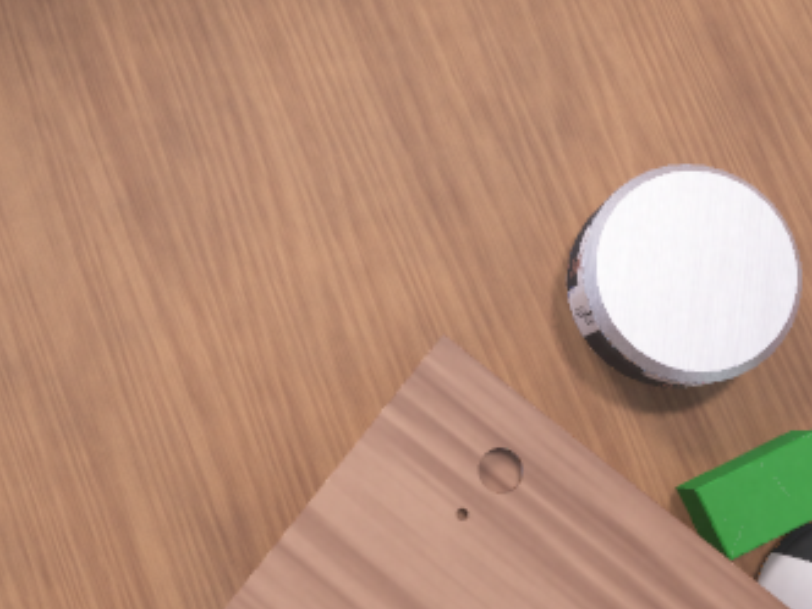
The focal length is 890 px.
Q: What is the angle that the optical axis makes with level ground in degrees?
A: 80
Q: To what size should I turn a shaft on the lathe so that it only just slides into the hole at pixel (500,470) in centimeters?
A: 1.5
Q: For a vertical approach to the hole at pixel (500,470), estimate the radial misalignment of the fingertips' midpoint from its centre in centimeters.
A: 5.4
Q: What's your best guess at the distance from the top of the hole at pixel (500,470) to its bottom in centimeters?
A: 0.5
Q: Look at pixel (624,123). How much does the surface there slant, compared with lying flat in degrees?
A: 0
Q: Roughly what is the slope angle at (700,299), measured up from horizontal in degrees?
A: 0
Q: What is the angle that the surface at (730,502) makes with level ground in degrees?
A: 0
